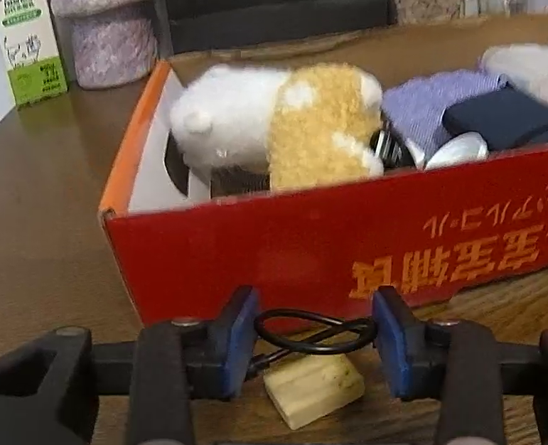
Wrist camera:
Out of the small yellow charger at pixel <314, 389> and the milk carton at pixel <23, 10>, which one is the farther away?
The milk carton lies farther out.
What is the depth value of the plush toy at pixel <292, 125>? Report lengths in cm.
About 26.0 cm.
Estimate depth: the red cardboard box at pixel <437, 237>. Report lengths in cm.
Looks like 19.9 cm.
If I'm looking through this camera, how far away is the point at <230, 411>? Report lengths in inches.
7.7 in from the camera.
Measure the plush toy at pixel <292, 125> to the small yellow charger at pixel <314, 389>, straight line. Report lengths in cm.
Around 13.3 cm, point to point.
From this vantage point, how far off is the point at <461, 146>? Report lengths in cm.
Roughly 28.5 cm from the viewpoint.
